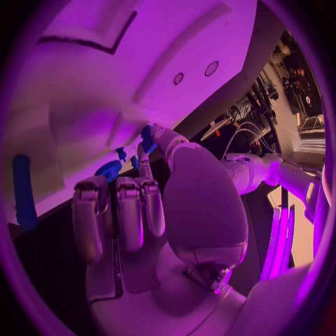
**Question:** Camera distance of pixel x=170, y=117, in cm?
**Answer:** about 15.9 cm

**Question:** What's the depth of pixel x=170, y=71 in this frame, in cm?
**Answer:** about 6.7 cm

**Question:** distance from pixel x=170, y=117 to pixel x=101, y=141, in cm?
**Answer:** about 11.5 cm

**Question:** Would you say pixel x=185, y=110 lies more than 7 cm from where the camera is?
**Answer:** yep

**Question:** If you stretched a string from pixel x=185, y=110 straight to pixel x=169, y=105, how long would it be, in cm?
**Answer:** about 5.8 cm

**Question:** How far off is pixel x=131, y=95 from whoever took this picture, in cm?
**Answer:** about 7.5 cm

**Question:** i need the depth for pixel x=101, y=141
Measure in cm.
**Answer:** about 10.1 cm

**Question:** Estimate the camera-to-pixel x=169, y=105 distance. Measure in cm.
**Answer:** about 12.0 cm

